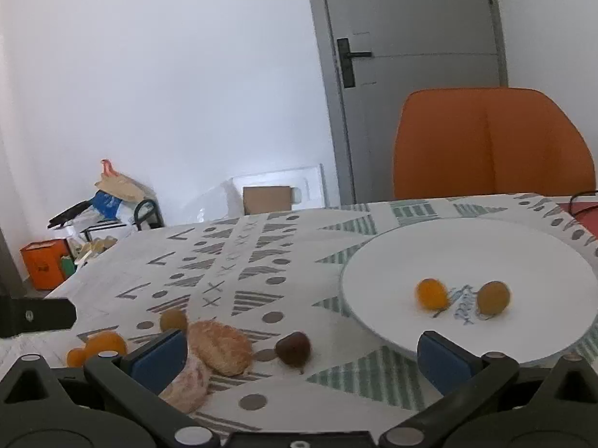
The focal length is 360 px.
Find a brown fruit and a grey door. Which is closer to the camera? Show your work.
Brown fruit: pixel (292, 348), depth ≈ 24.1 cm
Grey door: pixel (411, 24), depth ≈ 134.5 cm
Comparison: 24.1 < 134.5
Closer to the camera: brown fruit
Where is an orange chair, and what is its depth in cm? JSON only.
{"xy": [491, 145], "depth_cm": 68.9}
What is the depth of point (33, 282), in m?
2.127
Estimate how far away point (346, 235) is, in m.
0.423
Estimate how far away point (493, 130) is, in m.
0.680
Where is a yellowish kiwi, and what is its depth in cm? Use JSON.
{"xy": [493, 298], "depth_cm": 23.8}
